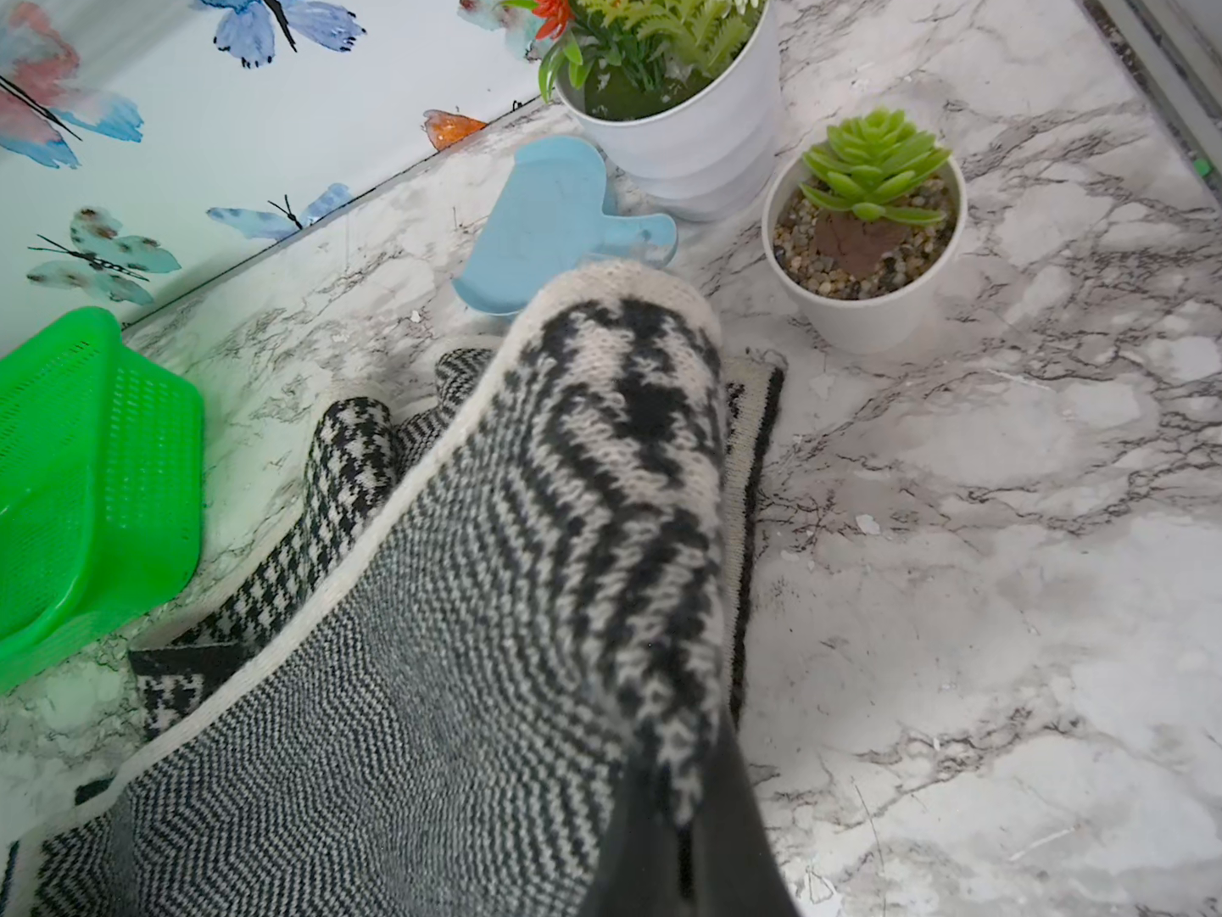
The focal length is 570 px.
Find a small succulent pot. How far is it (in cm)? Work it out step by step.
Location: (863, 298)
Edge pixels: (764, 248), (950, 255)
Span in the image = sqrt((950 - 764)^2 + (255 - 248)^2) = 186 px
Physical span: about 8.6 cm
Distance from the camera = focal length * physical span / span in the image = 570 * 8.6 / 186 = 26.4 cm
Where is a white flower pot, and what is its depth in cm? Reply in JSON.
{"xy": [700, 153], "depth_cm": 31.9}
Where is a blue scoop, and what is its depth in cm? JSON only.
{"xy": [553, 227], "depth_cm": 44.6}
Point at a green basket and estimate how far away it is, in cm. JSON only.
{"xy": [27, 510], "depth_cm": 59.2}
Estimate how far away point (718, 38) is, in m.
0.287
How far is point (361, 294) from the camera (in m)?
0.513
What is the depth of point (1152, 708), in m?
0.249
